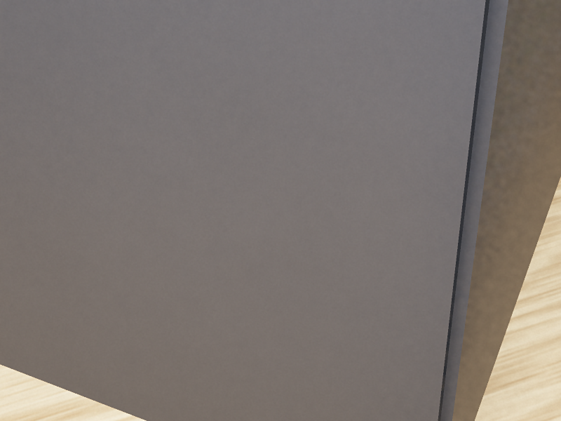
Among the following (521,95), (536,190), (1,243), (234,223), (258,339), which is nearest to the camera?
(521,95)

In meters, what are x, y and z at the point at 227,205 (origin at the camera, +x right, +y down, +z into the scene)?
(-0.014, -0.001, 0.249)

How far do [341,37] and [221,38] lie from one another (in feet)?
0.098

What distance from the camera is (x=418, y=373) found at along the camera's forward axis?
264mm

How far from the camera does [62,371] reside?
1.193ft

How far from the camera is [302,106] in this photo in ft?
0.695

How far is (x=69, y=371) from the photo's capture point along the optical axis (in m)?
0.361

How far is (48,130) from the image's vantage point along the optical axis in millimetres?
260

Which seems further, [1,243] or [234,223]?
[1,243]

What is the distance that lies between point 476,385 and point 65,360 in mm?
153

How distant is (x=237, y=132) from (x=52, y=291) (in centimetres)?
12.6

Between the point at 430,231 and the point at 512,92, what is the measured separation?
0.037 meters

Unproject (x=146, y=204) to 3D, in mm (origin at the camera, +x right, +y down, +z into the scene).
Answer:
(-38, -2, 264)

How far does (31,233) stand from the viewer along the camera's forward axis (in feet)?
0.989

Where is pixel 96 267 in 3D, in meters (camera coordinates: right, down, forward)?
(-0.059, 0.018, 0.299)

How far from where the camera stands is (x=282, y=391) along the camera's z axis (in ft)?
0.992

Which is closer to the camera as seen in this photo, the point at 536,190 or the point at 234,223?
the point at 234,223

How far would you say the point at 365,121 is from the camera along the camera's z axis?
0.207m

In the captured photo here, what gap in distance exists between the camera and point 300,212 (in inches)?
9.35

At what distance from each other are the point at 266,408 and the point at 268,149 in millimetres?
120

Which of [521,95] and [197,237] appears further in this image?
[197,237]

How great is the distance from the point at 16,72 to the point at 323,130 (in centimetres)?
8.8

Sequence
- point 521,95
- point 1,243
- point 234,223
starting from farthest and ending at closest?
point 1,243, point 234,223, point 521,95
